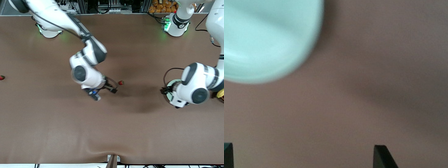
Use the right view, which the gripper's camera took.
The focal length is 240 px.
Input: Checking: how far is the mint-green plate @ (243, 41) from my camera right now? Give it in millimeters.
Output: 261mm
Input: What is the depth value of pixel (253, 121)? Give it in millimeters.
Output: 348mm
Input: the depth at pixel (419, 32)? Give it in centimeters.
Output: 23.5cm
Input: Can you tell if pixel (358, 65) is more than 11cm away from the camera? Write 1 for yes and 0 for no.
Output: 1
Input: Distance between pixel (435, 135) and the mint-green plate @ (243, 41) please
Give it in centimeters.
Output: 26.0cm
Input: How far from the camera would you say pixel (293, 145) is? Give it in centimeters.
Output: 36.6cm
